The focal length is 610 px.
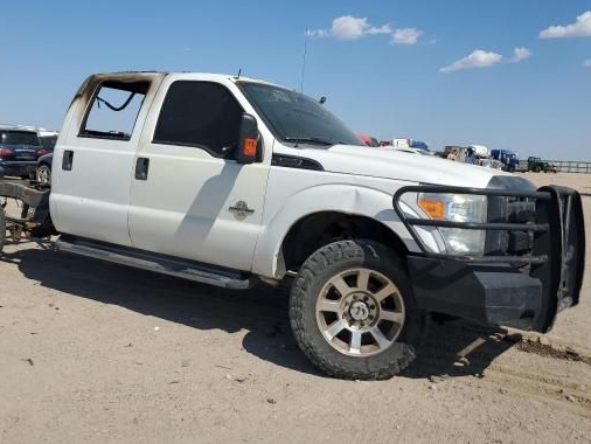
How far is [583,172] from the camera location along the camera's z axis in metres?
70.6

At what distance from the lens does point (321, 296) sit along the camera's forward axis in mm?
4070

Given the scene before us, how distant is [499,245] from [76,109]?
399 cm

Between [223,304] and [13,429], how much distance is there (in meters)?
2.69

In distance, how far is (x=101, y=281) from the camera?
6273 mm

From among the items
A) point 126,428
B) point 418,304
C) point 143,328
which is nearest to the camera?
point 126,428

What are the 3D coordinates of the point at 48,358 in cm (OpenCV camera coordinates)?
(-168, 93, 408)

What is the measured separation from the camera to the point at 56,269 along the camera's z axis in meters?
6.70

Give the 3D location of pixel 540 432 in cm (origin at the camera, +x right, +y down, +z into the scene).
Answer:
(135, 116, 343)

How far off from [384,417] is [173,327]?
2.07 metres

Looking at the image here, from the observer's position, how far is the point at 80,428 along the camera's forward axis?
3163 mm

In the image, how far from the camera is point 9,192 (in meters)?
6.58

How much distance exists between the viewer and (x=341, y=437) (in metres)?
3.25

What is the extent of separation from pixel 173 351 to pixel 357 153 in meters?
1.94

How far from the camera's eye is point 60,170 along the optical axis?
5585 mm

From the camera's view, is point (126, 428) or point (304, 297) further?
point (304, 297)

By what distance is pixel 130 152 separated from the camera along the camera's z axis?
16.8 ft

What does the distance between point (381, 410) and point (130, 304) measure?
2.78 m

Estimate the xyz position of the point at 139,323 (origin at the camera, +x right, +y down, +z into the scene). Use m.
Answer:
(-1.29, 0.83, 4.97)

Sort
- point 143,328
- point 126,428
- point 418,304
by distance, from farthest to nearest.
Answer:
point 143,328 → point 418,304 → point 126,428

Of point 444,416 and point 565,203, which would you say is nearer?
point 444,416

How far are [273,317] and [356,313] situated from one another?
149 centimetres

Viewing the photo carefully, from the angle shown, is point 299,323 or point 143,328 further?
point 143,328
